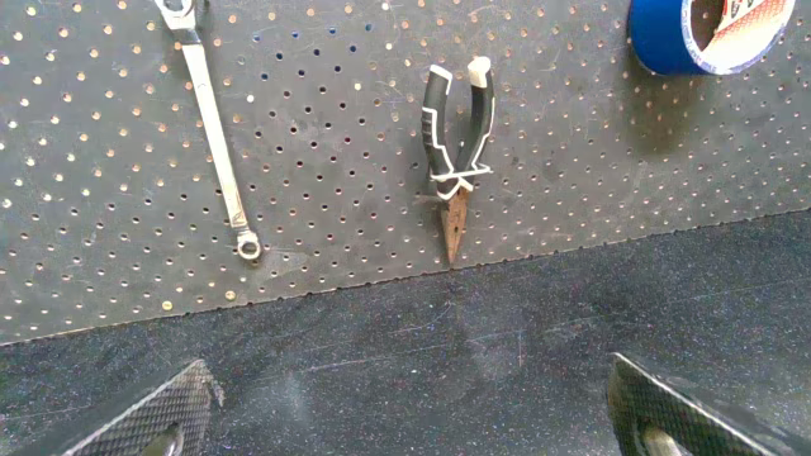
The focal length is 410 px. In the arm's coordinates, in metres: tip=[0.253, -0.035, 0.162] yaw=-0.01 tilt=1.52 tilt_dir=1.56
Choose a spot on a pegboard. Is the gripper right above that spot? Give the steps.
Pegboard: pixel (631, 153)
Going straight down, the gripper lands: below the image
Offset right in the image ≈ 0.187 m
Offset up in the image ≈ 0.296 m
Image right, in the arm's axes = (cos(yaw), sin(yaw)) = (cos(-0.01), sin(-0.01)) = (1.000, -0.010)
Image up, in the arm's axes = (-sin(yaw), cos(yaw)) = (0.010, 1.000)
Move = offset right * image right + offset up * image up = 0.187 * (1.000, -0.010) + 0.296 * (0.010, 1.000) = (0.190, 0.294) m
New position = tip + move = (0.253, -0.035) + (0.190, 0.294) = (0.443, 0.259) m
Length of the move = sqrt(0.190^2 + 0.294^2) = 0.350 m
Lined up (within 0.02 m)? 0.350 >= 0.02, so no
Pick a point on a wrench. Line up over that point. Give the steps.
Wrench: pixel (181, 23)
Going straight down, the gripper lands: below the image
Offset right in the image ≈ -0.141 m
Offset up in the image ≈ 0.204 m
Image right, in the arm's axes = (cos(yaw), sin(yaw)) = (cos(-0.01), sin(-0.01)) = (1.000, -0.010)
Image up, in the arm's axes = (-sin(yaw), cos(yaw)) = (0.010, 1.000)
Move = offset right * image right + offset up * image up = -0.141 * (1.000, -0.010) + 0.204 * (0.010, 1.000) = (-0.139, 0.205) m
New position = tip + move = (0.253, -0.035) + (-0.139, 0.205) = (0.114, 0.170) m
Length of the move = sqrt((-0.139)^2 + 0.205^2) = 0.248 m
Lined up already (within 0.02 m)? 0.248 >= 0.02, so no
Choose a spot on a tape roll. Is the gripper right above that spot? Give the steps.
Tape roll: pixel (730, 24)
Going straight down, the gripper lands: below the image
Offset right in the image ≈ 0.239 m
Offset up in the image ≈ 0.299 m
Image right, in the arm's axes = (cos(yaw), sin(yaw)) = (cos(-0.01), sin(-0.01)) = (1.000, -0.010)
Image up, in the arm's axes = (-sin(yaw), cos(yaw)) = (0.010, 1.000)
Move = offset right * image right + offset up * image up = 0.239 * (1.000, -0.010) + 0.299 * (0.010, 1.000) = (0.242, 0.297) m
New position = tip + move = (0.253, -0.035) + (0.242, 0.297) = (0.495, 0.262) m
Length of the move = sqrt(0.242^2 + 0.297^2) = 0.383 m
Lined up (within 0.02 m)? 0.383 >= 0.02, so no
